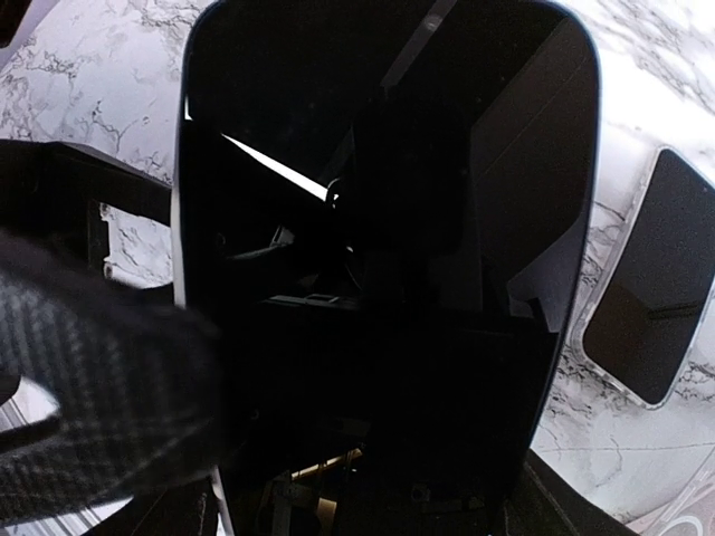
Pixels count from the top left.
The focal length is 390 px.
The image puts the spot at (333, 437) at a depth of 8.1 cm.
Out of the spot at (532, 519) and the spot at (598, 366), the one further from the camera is the spot at (598, 366).
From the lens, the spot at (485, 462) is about 8.0 cm away.
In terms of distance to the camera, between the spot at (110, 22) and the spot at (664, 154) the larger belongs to the spot at (110, 22).
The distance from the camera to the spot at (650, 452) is 15.5 cm.
